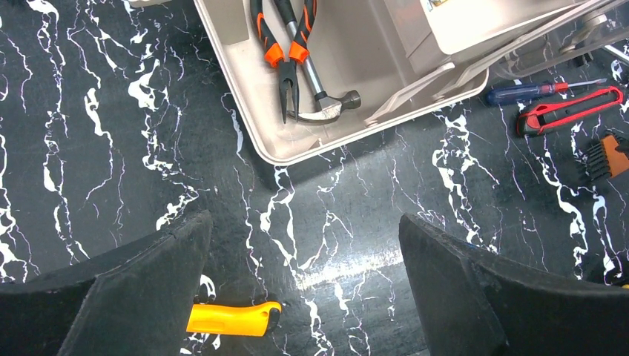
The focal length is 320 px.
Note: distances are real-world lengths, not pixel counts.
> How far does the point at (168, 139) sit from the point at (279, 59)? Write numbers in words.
One hundred forty-seven millimetres
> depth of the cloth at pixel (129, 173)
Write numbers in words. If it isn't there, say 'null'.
null
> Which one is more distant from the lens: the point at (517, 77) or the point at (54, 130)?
The point at (54, 130)
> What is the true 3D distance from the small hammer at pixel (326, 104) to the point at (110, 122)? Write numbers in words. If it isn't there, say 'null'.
Two hundred thirty-two millimetres
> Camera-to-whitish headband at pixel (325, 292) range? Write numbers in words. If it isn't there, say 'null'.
null
